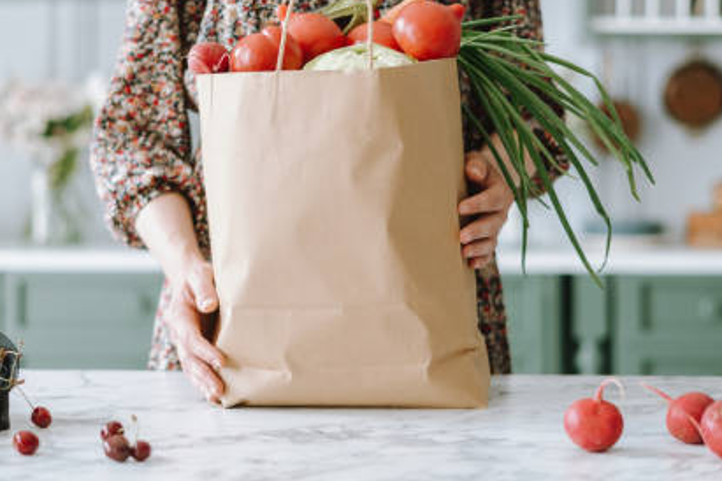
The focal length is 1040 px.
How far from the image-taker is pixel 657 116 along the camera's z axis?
3.12 metres

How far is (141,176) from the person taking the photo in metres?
1.12

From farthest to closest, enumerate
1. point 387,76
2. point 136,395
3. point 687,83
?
point 687,83 > point 136,395 > point 387,76

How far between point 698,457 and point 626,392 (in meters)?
0.28

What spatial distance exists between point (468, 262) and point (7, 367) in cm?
40

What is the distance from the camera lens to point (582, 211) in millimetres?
3141

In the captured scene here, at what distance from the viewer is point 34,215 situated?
9.95 feet

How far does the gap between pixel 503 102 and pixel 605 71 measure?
229cm

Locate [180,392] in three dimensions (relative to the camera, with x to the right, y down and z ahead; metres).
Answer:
(-0.18, 0.15, 1.02)

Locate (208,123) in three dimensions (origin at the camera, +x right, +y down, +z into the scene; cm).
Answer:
(-13, -10, 87)

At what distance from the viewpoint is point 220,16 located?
1215 millimetres

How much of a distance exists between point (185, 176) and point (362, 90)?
15.1 inches

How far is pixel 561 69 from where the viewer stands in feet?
9.41

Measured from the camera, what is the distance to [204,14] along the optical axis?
4.07ft

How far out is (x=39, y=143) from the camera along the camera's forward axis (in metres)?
2.89

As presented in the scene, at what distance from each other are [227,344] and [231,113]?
0.65 feet

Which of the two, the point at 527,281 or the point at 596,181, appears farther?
the point at 596,181

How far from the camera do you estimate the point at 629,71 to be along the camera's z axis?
10.3 feet

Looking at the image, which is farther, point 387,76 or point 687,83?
point 687,83

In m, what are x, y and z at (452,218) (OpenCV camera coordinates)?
(0.08, -0.02, 0.88)

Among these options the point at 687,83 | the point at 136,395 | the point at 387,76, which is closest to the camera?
the point at 387,76

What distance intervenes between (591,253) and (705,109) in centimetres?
67
